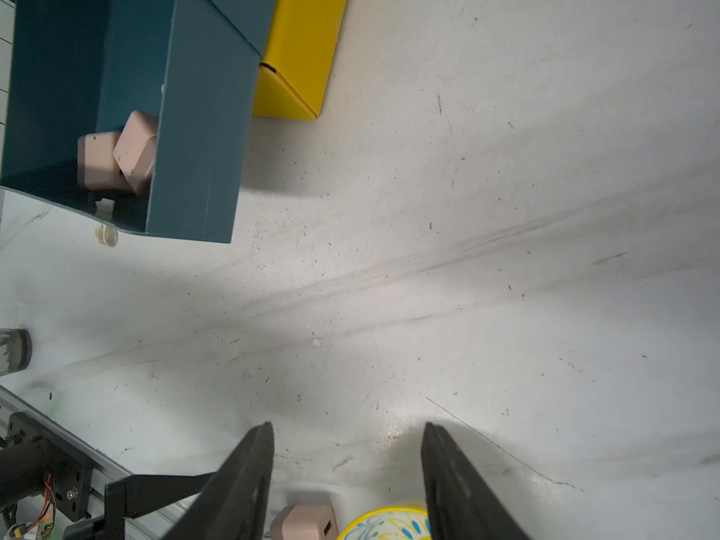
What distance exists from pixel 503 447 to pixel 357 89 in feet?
0.900

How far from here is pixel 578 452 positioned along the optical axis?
188 mm

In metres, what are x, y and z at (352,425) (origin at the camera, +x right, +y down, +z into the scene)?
(-0.007, 0.115, 0.240)

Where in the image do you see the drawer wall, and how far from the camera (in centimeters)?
(192, 164), 16.4 centimeters

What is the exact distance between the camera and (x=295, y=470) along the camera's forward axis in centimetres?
25.6

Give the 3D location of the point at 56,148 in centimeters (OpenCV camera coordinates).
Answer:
(-25.7, -9.6, 24.4)

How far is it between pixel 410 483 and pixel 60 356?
48.2 centimetres

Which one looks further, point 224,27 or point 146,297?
point 146,297

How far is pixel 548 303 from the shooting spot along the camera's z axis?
19.8cm

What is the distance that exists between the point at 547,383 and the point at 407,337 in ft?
0.299

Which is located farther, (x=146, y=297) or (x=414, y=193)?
(x=146, y=297)

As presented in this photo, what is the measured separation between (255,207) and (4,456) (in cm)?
42.3

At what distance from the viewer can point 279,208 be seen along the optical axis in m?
0.278

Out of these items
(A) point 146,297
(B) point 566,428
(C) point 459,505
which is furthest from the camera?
(A) point 146,297

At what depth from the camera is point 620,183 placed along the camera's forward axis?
18.9cm

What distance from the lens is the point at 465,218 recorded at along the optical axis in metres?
0.219

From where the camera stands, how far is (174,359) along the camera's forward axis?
316mm

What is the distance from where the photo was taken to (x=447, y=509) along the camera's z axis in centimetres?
7.8
